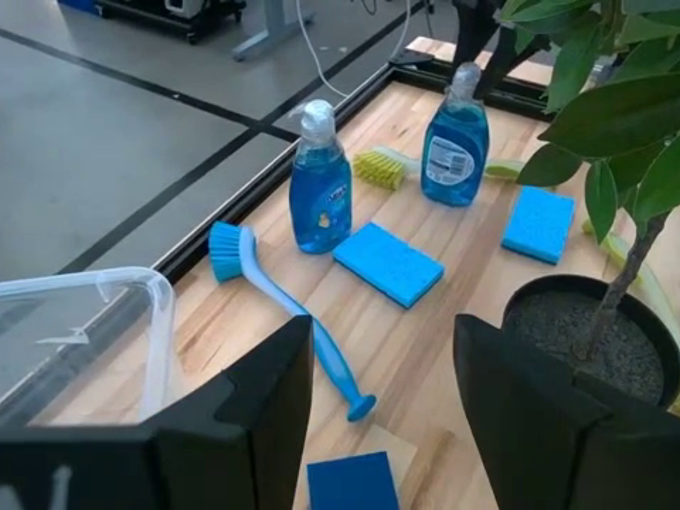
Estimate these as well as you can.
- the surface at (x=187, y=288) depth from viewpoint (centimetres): 48
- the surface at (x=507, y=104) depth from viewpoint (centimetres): 71
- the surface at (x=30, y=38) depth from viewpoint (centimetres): 292
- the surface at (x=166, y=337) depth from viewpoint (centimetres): 27
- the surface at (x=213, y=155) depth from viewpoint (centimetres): 209
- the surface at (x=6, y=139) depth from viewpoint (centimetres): 218
